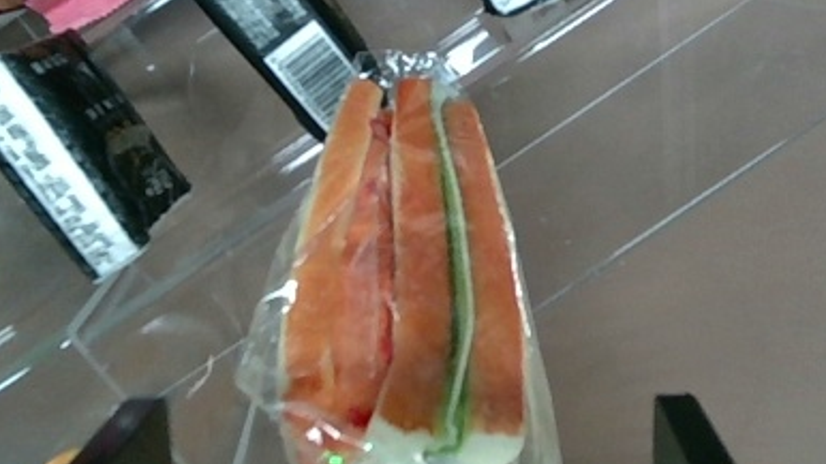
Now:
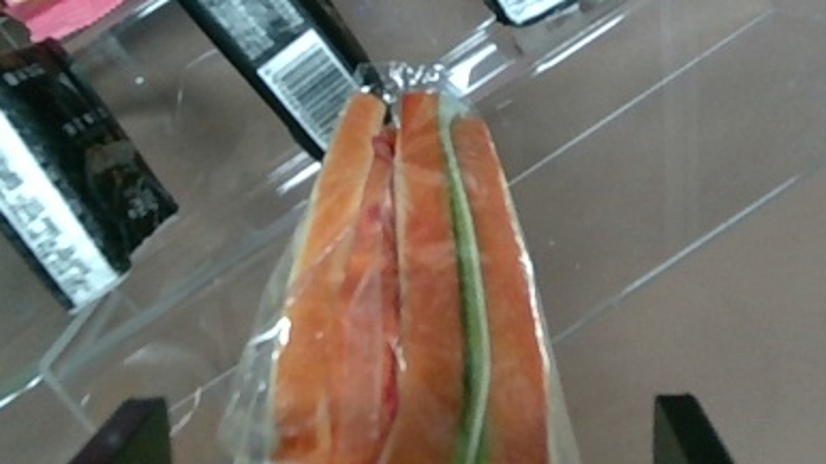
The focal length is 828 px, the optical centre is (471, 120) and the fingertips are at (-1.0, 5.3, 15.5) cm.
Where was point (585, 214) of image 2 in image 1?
[573, 187]
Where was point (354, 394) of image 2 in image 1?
[354, 343]
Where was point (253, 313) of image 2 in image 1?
[262, 281]
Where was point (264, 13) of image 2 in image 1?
[270, 6]
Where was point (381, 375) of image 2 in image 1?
[378, 326]
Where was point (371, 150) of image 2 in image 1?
[369, 131]
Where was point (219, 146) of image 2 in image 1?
[228, 129]
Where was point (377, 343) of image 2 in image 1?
[374, 299]
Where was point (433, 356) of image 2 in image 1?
[423, 310]
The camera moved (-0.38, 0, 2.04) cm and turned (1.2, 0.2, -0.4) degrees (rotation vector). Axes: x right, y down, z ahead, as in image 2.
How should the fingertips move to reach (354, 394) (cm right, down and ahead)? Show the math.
Match in image 1: (354, 343)
Lens distortion: small
Without the rotation = (354, 343) rotated by (-1.2, -0.2, 0.4) degrees = (349, 361)
Shift in y = 361 - 394 = -33 px
Pixels from centre = 361 - 120 = 241 px
Depth = (focal length · move down - pixels from centre · move ahead) / shift = (828 · 0 - 241 · 2.04) / (-33) = (0 - 491.64) / (-33) = -491.64 / (-33) = 14.9 cm
Right of the camera = (x - centre x) · depth / focal length = (354 - 471) · 14.9 / 828 = -2.1 cm
Down from the camera = (y - centre y) · depth / focal length = (394 - 120) · 14.9 / 828 = 4.9 cm
Offset = (right, down, depth) - fingertips = (-2.1, 4.9, 14.9) - (-1.0, 5.3, 15.5) = (-1.1, -0.4, -0.6) cm
Between the fingers? yes
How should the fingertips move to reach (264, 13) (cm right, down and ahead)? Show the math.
Match in image 1: (270, 6)
Lens distortion: small
Without the rotation = (270, 6) rotated by (-1.2, -0.2, 0.4) degrees = (268, 22)
Shift in y = 22 - 13 = 9 px, too small to triangulate
Depth by eye ≈ 22.8 cm
Right of the camera = (x - centre x) · depth / focal length = (264 - 471) · 22.8 / 828 = -5.7 cm
Down from the camera = (y - centre y) · depth / focal length = (13 - 120) · 22.8 / 828 = -2.9 cm
Offset = (right, down, depth) - fingertips = (-5.7, -2.9, 22.8) - (-1.0, 5.3, 15.5) = (-4.7, -8.2, 7.3) cm
Between the fingers? no
